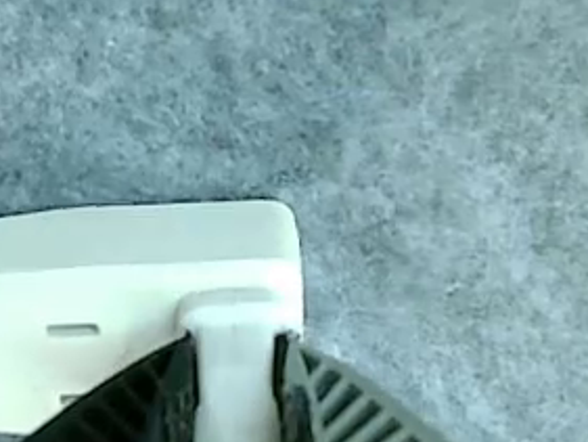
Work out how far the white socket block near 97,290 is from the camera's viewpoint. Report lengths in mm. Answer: 117 mm
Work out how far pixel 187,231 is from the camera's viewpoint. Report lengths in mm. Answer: 117 mm
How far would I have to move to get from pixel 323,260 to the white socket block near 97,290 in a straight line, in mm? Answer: 29 mm
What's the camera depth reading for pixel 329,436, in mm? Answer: 106 mm
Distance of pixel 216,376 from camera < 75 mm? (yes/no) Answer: no
